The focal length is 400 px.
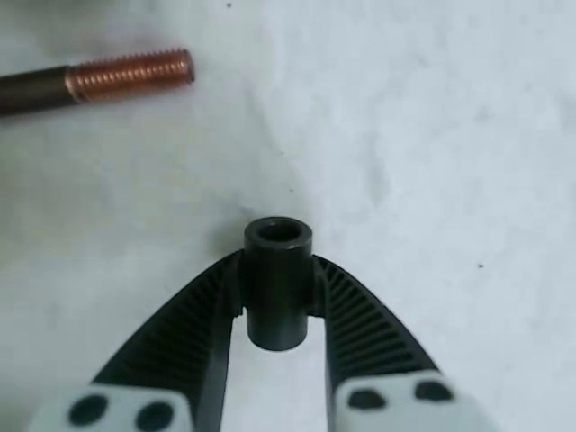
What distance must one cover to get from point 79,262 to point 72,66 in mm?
60

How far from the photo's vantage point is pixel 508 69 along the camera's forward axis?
11.6cm

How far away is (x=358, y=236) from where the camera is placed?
13.2 cm

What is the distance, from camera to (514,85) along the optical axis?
11.8cm

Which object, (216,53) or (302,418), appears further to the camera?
(302,418)

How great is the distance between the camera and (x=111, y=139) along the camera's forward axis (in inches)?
4.76

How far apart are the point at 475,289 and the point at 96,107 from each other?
0.134 m

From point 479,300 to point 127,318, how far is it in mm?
121

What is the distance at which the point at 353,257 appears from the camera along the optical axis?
0.134 m

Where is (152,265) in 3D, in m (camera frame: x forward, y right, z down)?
(0.132, -0.046, 0.016)

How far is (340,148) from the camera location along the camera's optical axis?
12.2 cm

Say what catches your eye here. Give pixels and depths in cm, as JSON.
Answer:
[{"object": "sleeve", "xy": [277, 301], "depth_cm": 11.6}]

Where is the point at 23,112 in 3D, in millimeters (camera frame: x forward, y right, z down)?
(113, -75, -29)

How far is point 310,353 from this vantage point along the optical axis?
149 millimetres

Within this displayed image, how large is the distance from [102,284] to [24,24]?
0.259 ft

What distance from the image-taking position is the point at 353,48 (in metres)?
0.113
